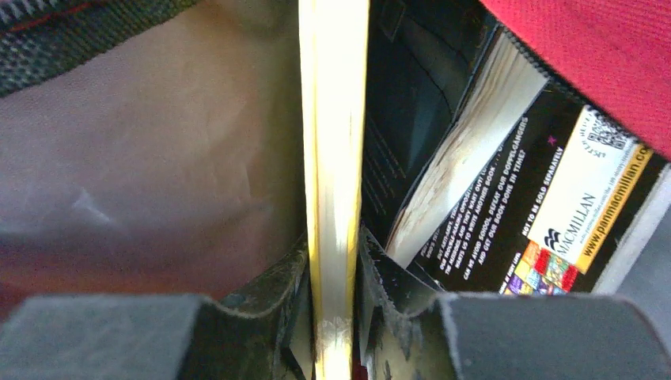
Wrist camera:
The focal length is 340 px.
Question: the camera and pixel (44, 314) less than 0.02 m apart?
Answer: nope

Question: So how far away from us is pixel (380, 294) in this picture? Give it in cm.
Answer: 8.0 cm

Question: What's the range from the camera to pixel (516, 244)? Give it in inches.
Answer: 6.5 in

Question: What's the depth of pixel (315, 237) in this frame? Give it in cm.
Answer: 10.2 cm

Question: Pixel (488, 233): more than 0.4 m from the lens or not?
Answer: nope

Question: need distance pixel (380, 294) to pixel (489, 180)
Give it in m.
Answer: 0.121 m

